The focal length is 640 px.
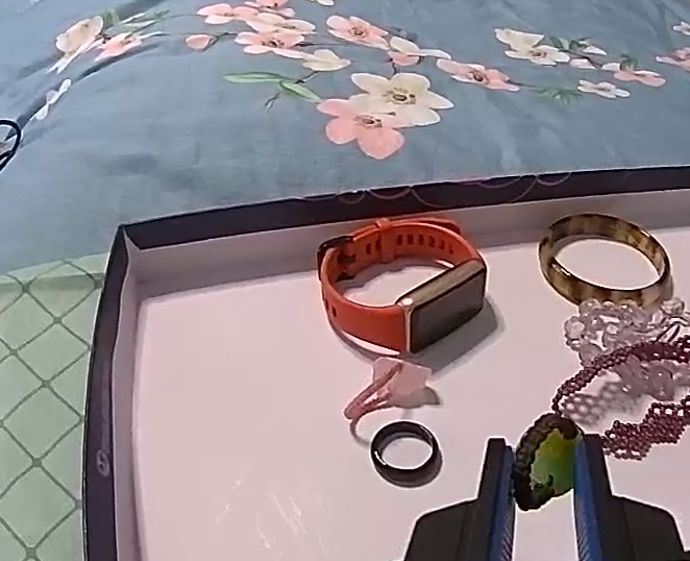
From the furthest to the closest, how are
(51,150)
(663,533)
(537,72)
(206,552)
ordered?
(537,72) → (51,150) → (206,552) → (663,533)

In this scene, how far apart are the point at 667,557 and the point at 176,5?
77.7 cm

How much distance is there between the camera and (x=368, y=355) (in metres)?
0.241

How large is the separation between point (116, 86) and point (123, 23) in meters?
0.212

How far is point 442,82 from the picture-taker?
590 millimetres

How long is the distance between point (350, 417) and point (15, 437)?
0.429ft

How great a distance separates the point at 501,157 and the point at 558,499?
0.349 m

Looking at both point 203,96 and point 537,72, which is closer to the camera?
point 203,96

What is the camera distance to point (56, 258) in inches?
15.71

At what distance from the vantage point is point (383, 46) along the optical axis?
69.9 cm

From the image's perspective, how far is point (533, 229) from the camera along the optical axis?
0.955ft

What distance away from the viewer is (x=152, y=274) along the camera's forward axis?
269 mm

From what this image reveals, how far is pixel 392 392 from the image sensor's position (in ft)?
0.725

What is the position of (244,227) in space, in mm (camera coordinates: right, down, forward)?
(-43, -22, 270)

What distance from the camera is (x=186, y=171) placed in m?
0.457

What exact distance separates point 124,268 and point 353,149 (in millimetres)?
260

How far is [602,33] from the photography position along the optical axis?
2.744ft

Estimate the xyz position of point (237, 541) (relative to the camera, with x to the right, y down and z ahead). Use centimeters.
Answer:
(-3.7, 7.8, 18.5)

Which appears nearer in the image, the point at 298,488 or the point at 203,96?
the point at 298,488

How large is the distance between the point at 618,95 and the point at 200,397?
1.913ft

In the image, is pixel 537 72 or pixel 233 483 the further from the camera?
pixel 537 72

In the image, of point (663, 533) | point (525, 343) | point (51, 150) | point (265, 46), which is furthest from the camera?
point (265, 46)

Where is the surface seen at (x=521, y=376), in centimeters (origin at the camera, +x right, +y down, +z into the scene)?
(6.5, 3.6, 22.9)
